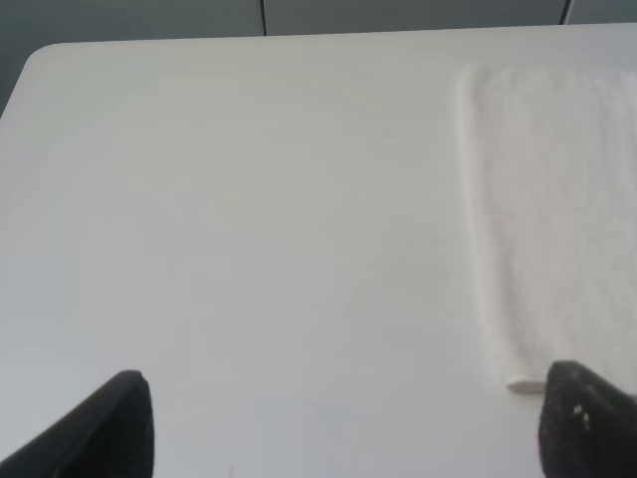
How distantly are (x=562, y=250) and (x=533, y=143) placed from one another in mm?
118

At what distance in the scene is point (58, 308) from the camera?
0.431 meters

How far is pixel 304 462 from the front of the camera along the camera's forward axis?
1.177 ft

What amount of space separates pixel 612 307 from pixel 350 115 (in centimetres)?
27.5

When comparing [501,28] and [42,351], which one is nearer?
[42,351]

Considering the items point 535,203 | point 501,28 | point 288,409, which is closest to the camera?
point 288,409

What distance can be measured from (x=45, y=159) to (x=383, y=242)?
30.1 centimetres

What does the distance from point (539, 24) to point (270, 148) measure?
0.399 meters

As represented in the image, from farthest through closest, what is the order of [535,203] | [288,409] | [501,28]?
[501,28], [535,203], [288,409]

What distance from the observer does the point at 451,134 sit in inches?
21.45

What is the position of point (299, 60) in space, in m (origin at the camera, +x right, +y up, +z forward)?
(-0.019, 0.178, 0.618)

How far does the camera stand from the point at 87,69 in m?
0.609

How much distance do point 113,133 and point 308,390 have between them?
0.306m

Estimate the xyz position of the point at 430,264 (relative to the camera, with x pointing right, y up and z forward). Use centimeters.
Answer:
(8.4, -2.2, 45.3)

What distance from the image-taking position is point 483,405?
38.3cm

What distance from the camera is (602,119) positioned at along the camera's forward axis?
0.553 meters

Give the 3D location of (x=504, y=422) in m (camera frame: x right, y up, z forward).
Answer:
(0.115, -0.115, 0.376)

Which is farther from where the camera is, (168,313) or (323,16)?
(323,16)

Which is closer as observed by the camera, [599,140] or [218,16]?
[599,140]

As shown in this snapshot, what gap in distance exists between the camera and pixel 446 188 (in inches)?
19.81

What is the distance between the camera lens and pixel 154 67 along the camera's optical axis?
0.612 meters

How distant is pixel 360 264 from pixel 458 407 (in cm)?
12.5

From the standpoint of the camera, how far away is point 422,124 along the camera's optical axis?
21.79 inches
